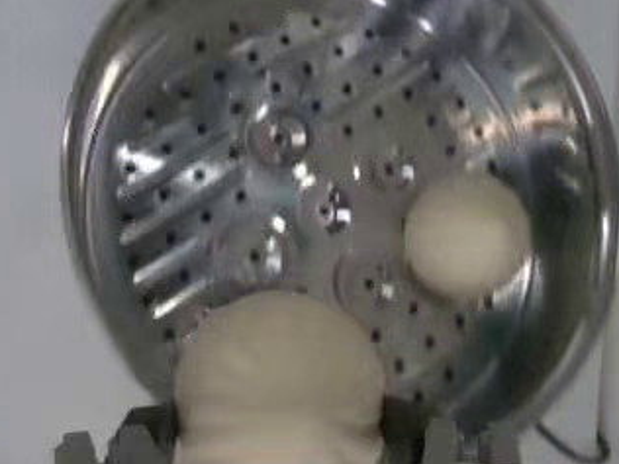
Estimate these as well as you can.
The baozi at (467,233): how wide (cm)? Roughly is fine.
7
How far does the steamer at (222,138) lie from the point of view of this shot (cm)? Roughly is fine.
39
